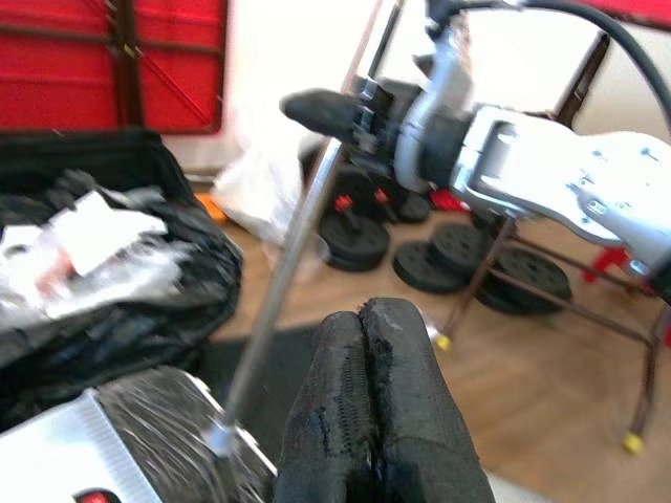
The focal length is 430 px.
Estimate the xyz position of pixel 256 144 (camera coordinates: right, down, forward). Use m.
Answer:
(-0.232, -0.282, 1.120)

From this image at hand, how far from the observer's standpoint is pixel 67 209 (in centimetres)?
76.1

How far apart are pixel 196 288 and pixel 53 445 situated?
34.4 centimetres

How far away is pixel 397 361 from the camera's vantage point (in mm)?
73

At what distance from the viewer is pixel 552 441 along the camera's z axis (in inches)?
33.34

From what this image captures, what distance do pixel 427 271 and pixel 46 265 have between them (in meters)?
0.831

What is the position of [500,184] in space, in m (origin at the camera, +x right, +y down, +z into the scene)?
(0.093, -0.039, 0.252)

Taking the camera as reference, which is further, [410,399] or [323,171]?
[323,171]

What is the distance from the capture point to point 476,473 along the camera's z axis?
0.064 metres

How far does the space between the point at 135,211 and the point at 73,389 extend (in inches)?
13.50

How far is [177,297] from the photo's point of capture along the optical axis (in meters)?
0.672

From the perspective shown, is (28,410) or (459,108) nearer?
(459,108)

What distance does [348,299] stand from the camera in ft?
3.359

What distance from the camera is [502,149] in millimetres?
251

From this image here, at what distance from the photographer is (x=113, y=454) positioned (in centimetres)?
37.9

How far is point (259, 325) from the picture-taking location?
15.01 inches

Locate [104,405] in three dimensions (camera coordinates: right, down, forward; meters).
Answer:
(-0.234, 0.152, 0.409)

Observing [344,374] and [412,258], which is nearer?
[344,374]

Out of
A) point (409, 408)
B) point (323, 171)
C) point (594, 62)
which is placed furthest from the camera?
point (594, 62)

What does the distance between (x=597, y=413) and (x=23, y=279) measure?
1.116 m

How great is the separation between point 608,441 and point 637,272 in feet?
2.768

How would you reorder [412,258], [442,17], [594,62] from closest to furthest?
1. [442,17]
2. [594,62]
3. [412,258]

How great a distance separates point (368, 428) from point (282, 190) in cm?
106.7
